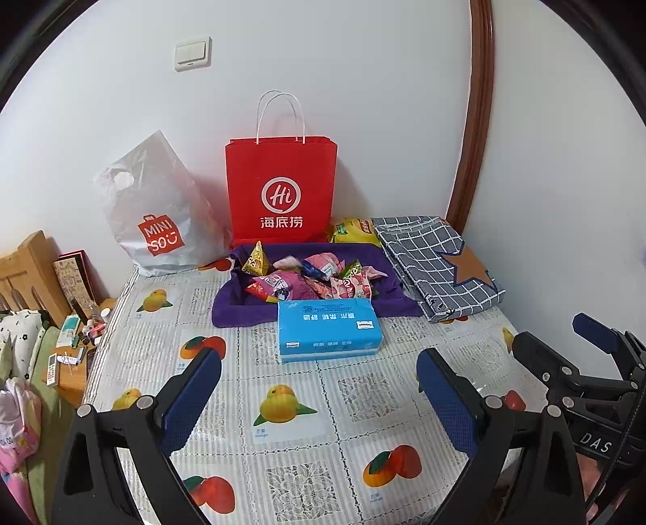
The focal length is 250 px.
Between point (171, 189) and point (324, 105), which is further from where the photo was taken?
point (324, 105)

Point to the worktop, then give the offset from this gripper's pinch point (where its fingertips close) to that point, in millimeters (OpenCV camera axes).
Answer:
(290, 448), offset (-35, 180, 133)

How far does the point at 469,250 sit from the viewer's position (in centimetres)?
59.4

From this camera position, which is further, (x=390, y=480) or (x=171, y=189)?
(x=171, y=189)

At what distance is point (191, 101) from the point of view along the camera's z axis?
16.40 inches

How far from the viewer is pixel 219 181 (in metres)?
0.563

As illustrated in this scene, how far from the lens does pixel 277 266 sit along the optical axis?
0.465 metres

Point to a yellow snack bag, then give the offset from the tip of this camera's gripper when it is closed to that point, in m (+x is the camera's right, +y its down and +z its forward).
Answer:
[353, 230], offset (0.091, -0.165, 0.502)

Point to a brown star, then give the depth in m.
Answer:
[470, 267], 0.558 m

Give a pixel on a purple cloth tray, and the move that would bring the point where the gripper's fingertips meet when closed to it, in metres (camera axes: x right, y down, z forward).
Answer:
(226, 307), offset (-0.159, 0.011, 0.275)

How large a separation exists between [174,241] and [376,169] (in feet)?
1.807

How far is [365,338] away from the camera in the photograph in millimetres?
355

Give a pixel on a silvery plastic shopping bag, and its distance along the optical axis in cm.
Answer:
(157, 214), 40.9 cm

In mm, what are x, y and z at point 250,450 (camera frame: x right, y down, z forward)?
(-86, 217, 254)

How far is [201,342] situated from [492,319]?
1.999ft

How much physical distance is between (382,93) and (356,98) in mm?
75

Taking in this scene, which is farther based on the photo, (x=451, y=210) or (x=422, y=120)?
(x=451, y=210)

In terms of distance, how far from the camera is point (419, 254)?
1.963ft

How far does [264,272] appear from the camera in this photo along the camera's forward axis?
18.37 inches

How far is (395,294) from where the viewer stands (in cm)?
47.7

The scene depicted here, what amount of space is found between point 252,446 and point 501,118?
0.949m

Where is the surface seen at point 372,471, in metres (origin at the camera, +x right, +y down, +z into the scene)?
(0.068, 0.244, 0.242)
